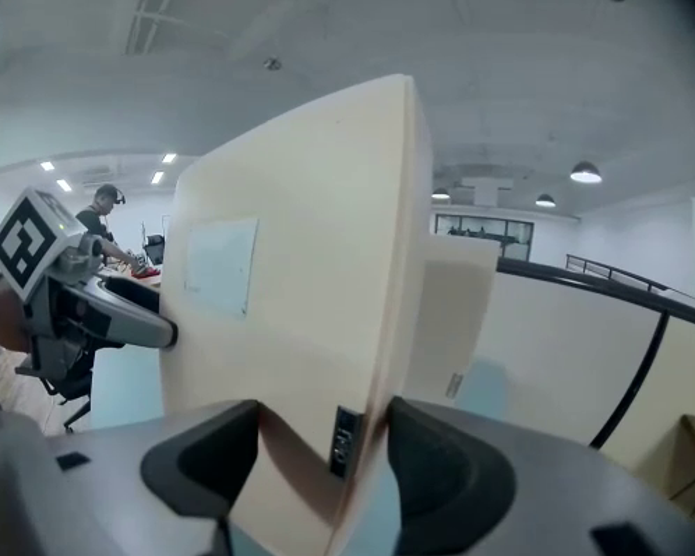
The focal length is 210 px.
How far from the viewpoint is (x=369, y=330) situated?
70 millimetres

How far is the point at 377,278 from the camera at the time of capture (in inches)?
2.78

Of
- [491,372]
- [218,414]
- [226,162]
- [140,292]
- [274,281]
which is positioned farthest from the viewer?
[491,372]

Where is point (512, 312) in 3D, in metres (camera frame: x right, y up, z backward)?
(0.448, -0.084, -0.493)

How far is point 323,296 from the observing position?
0.080 metres

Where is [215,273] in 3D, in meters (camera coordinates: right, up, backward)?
(-0.075, 0.004, -0.106)

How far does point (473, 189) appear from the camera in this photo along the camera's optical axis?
5.393 metres

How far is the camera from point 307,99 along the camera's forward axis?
2894 millimetres

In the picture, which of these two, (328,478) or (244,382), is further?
(244,382)

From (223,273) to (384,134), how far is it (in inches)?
4.02

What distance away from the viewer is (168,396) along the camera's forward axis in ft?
0.393

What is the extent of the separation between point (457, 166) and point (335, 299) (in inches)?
276.66

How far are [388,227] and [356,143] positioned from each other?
0.040 m

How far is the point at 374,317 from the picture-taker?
0.069m

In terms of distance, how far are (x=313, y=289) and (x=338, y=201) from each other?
3.6 cm

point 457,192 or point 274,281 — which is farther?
point 457,192

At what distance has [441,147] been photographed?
449.0cm

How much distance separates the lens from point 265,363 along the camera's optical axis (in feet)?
0.292

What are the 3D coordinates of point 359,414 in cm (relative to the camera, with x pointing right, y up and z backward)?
(0.5, -4.9, -6.8)

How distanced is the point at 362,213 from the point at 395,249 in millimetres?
19

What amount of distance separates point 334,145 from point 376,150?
20 mm

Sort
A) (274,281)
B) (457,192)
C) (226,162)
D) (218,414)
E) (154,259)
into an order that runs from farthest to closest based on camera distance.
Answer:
(457,192) > (154,259) > (226,162) > (274,281) > (218,414)

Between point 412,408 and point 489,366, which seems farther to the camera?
point 489,366
